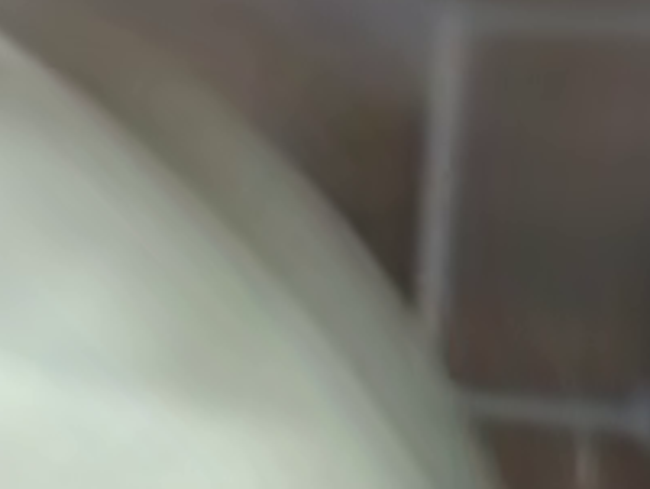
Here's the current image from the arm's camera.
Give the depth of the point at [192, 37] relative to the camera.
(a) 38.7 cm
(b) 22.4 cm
(b)

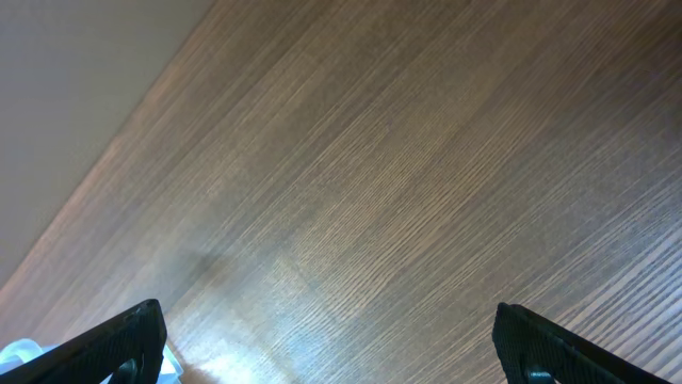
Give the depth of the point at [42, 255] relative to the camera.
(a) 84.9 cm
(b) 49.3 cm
(b)

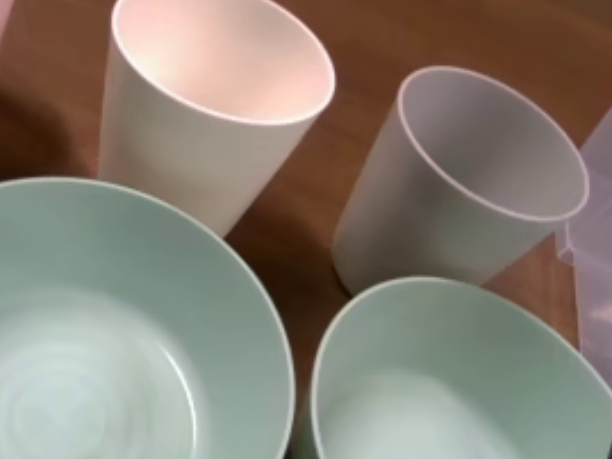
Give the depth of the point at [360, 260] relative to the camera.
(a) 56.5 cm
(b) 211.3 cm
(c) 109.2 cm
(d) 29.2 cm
(d)

